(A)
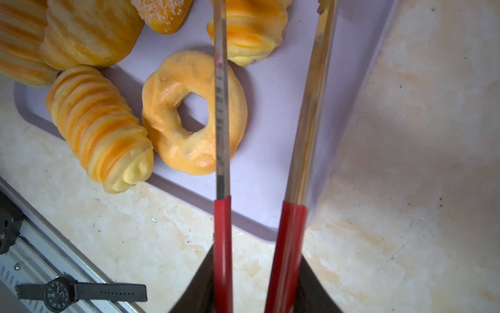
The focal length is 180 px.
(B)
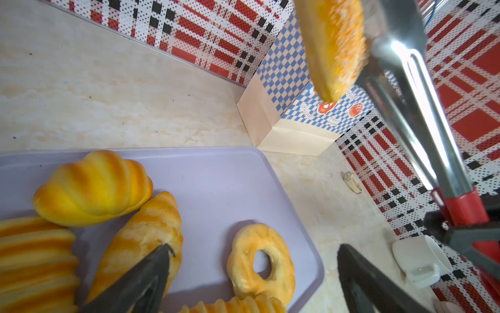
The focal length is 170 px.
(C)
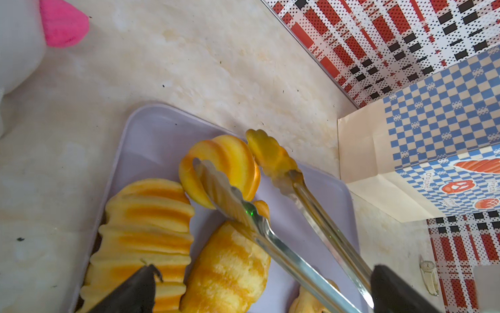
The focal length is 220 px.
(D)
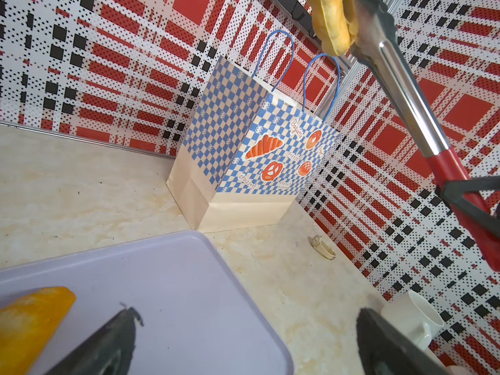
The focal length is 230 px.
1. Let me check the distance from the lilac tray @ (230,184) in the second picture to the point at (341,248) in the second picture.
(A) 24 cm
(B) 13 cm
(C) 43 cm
A
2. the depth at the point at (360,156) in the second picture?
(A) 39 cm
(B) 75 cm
B
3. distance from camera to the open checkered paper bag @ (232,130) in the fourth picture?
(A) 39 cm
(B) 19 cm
A
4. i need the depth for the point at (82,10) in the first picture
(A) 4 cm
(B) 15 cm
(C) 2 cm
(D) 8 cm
B
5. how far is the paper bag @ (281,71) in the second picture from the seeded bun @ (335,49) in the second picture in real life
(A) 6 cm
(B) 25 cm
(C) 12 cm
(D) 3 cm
B
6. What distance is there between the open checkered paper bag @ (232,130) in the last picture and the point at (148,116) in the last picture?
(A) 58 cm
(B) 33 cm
B
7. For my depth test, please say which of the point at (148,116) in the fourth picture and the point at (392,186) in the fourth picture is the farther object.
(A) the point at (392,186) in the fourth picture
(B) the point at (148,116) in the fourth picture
A
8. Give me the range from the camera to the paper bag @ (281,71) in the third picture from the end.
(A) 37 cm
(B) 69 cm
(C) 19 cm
A
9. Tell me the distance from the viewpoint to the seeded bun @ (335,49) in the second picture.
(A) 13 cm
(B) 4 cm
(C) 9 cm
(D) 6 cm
A
